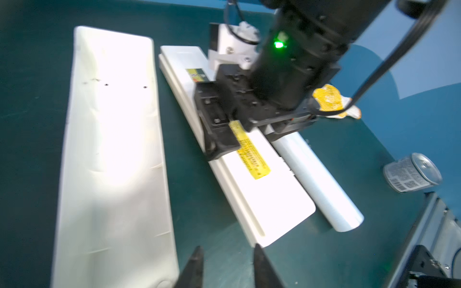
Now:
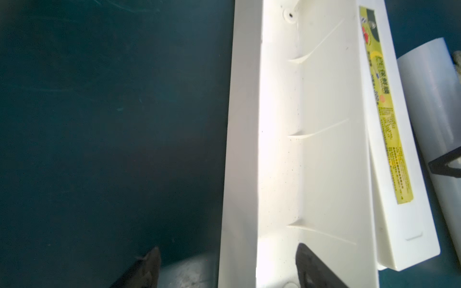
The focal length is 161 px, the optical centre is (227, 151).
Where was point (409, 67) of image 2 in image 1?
hidden
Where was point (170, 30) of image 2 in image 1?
[40, 117]
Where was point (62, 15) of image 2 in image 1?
out of view
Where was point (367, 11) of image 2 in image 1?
[196, 69]
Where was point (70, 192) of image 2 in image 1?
out of view
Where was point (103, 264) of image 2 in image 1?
out of view
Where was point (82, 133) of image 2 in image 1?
out of view
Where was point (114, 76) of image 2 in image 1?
out of view
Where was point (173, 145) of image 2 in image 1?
[43, 199]
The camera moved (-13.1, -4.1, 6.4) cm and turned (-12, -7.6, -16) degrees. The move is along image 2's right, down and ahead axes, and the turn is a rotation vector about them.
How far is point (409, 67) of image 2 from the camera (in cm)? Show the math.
Match in image 1: hidden, so can't triangulate
Estimated depth ≈ 20.5 cm
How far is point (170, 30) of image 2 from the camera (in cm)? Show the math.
Match in image 1: (40, 117)
Lens distortion: small, but non-square pixels can throw off triangulation
Estimated depth ≈ 15.0 cm
